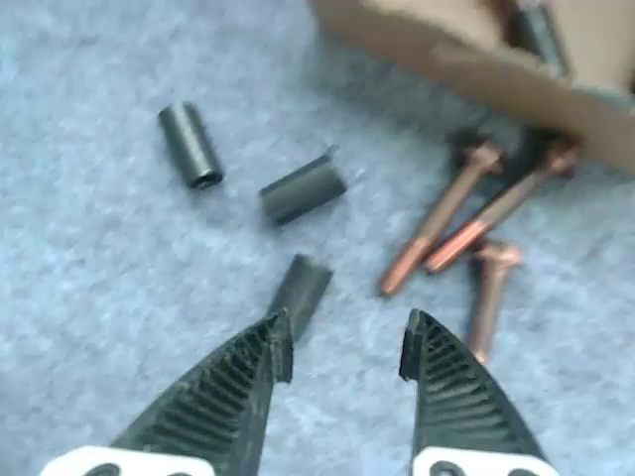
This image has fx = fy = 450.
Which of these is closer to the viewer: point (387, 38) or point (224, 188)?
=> Point (387, 38).
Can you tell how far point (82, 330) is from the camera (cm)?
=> Approx. 20.3 centimeters.
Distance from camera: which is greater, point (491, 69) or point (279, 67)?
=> Point (279, 67).
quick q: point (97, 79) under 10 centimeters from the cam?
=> No.
